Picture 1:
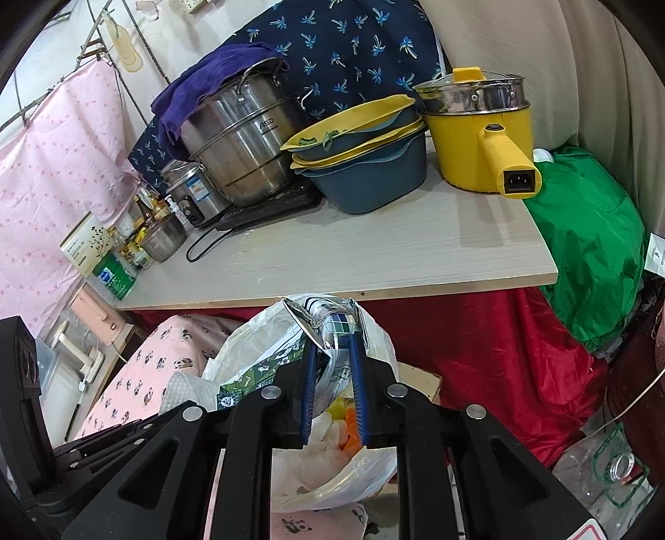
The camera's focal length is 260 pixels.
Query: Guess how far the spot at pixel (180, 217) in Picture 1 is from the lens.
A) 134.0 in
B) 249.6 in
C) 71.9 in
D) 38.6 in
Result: D) 38.6 in
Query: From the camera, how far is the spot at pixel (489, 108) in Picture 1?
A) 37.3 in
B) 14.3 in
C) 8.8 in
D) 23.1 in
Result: C) 8.8 in
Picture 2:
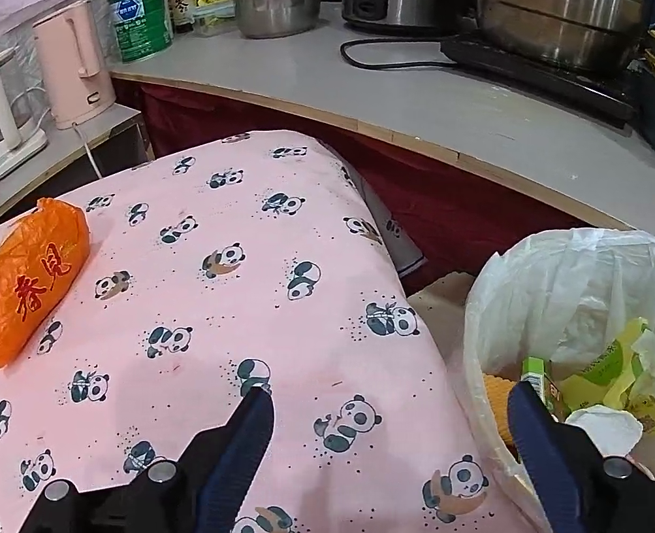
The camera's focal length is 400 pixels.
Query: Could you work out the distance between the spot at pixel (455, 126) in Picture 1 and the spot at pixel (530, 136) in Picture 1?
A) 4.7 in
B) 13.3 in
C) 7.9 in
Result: A) 4.7 in
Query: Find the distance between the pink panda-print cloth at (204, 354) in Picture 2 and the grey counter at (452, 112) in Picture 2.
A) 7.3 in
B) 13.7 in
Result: B) 13.7 in
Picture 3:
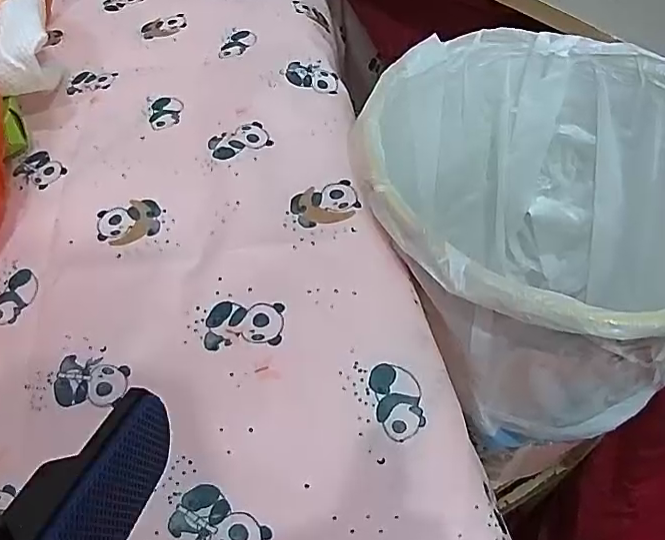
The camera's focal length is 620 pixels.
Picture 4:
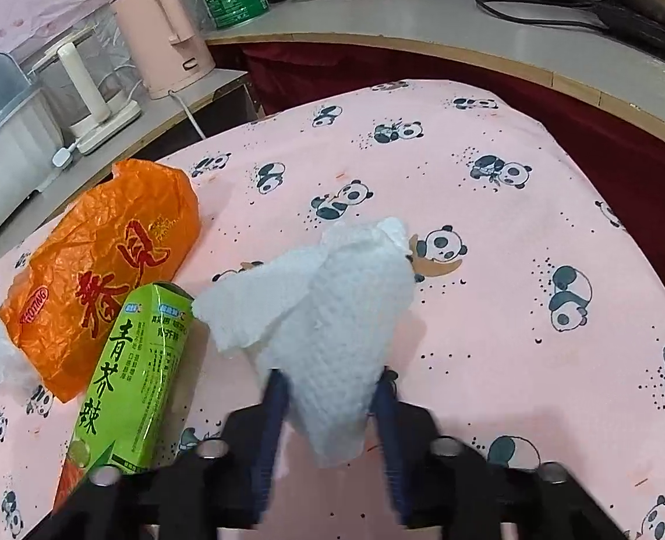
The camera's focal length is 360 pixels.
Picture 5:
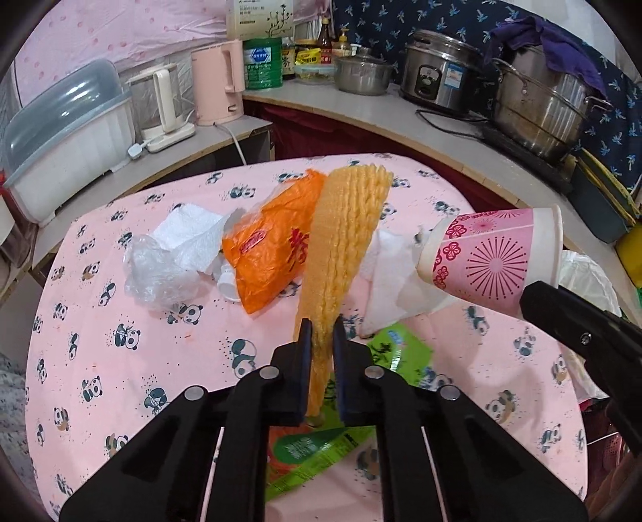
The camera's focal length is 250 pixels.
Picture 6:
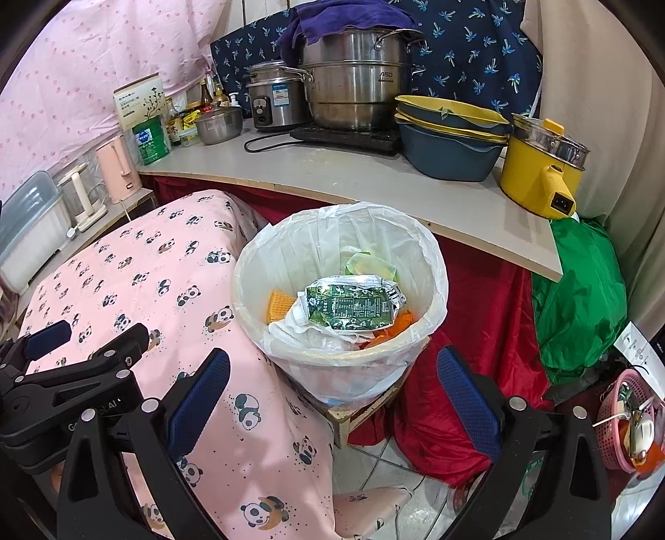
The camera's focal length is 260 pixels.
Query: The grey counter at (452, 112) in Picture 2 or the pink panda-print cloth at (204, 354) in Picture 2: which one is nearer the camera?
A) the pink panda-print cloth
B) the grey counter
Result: A) the pink panda-print cloth
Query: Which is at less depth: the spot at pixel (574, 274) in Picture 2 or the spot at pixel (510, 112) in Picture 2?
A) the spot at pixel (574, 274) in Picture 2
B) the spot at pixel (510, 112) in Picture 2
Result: A) the spot at pixel (574, 274) in Picture 2
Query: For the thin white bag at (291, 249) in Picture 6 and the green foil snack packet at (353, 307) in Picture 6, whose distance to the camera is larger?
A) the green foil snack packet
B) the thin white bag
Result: B) the thin white bag
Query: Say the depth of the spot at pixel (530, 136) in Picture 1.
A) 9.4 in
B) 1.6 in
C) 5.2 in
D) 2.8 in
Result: A) 9.4 in
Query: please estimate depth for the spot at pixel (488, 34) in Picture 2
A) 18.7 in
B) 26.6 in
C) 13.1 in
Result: A) 18.7 in
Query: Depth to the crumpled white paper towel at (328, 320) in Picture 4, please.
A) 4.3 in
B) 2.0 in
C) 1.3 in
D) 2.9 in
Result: A) 4.3 in
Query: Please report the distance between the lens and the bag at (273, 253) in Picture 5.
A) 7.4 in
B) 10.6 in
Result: A) 7.4 in
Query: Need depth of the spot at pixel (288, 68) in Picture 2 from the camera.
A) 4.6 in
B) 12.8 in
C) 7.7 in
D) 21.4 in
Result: D) 21.4 in
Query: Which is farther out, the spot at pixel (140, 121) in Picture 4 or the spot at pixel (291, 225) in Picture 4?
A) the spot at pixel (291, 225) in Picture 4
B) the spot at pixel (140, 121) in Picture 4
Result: B) the spot at pixel (140, 121) in Picture 4
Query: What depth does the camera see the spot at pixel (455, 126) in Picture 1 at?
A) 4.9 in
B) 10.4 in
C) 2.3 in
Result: B) 10.4 in
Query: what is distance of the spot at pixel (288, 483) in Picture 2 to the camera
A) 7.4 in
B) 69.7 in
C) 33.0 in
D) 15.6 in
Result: A) 7.4 in
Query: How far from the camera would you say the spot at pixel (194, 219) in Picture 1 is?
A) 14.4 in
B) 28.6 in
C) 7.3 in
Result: B) 28.6 in
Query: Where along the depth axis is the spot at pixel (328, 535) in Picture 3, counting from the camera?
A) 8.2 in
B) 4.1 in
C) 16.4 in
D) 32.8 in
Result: A) 8.2 in
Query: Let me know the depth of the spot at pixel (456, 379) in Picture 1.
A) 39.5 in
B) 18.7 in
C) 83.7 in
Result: B) 18.7 in
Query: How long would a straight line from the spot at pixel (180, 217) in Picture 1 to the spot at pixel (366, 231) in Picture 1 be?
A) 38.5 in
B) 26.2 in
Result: A) 38.5 in
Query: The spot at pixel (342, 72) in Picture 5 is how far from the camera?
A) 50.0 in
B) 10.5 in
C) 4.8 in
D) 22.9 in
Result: D) 22.9 in
